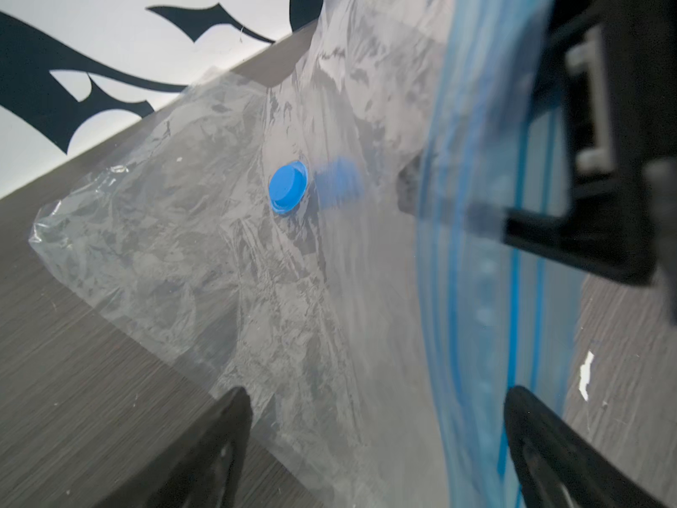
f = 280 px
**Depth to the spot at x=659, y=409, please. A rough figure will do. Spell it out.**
one hundred eighty millimetres

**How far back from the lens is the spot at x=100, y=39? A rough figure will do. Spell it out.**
three hundred eighty-eight millimetres

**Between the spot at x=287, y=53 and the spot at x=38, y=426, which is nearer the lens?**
the spot at x=38, y=426

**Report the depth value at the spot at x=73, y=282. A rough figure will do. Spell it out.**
three hundred four millimetres

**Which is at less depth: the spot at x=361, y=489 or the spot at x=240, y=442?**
the spot at x=240, y=442

